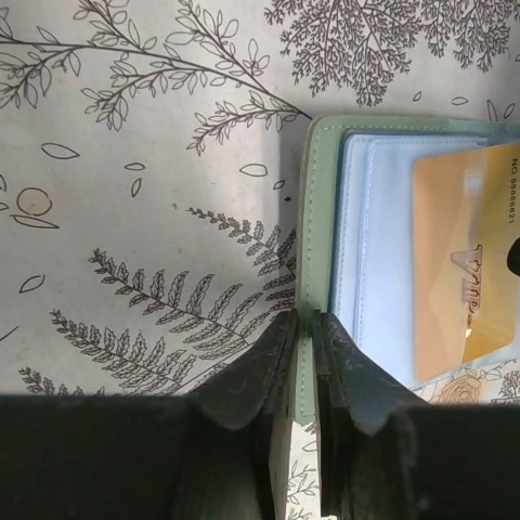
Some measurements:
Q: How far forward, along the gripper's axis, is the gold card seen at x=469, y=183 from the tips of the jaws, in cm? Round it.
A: about 4cm
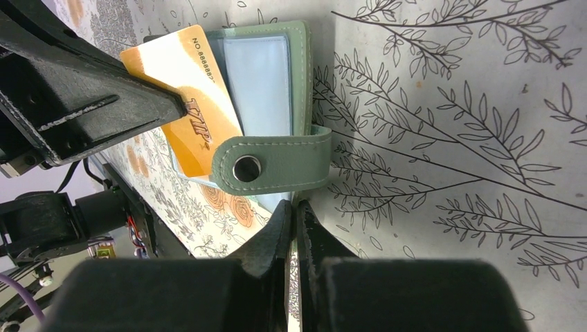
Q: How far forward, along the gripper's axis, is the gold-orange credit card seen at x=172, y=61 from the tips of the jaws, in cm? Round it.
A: about 7cm
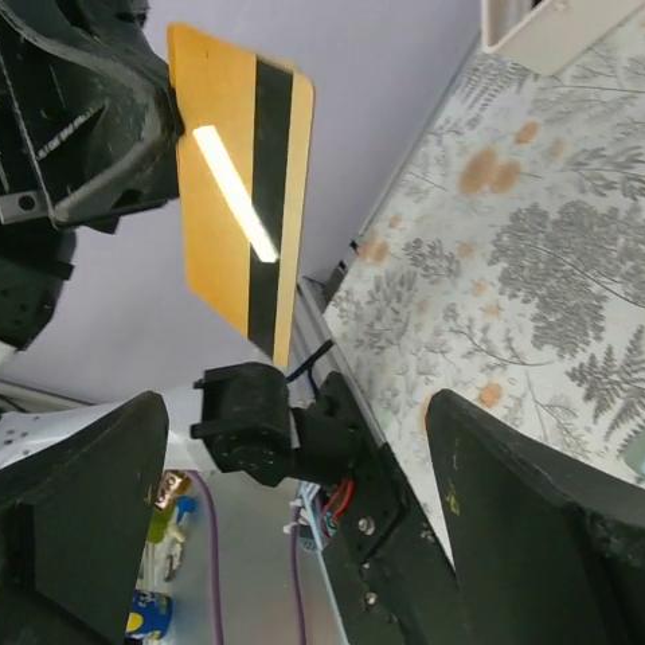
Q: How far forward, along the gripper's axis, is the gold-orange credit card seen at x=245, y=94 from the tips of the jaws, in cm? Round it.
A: about 5cm
